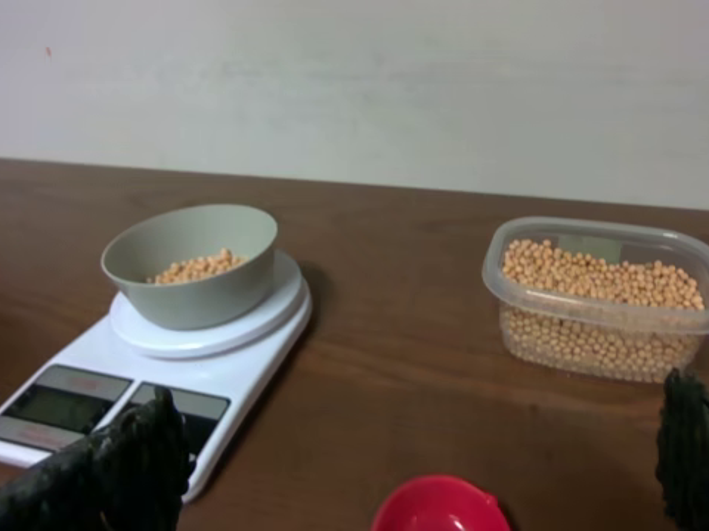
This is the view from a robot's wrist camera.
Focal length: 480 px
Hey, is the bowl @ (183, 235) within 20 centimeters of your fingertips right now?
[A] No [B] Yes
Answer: [A]
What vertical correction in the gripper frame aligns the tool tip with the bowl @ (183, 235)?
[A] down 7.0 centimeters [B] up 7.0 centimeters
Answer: [A]
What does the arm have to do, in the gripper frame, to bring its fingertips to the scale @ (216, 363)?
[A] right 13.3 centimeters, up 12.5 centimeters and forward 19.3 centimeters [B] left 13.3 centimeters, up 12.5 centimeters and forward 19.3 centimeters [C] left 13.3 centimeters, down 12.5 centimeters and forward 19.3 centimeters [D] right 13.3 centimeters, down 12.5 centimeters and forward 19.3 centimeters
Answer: [C]
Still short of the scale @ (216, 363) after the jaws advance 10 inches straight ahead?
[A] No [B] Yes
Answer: [A]
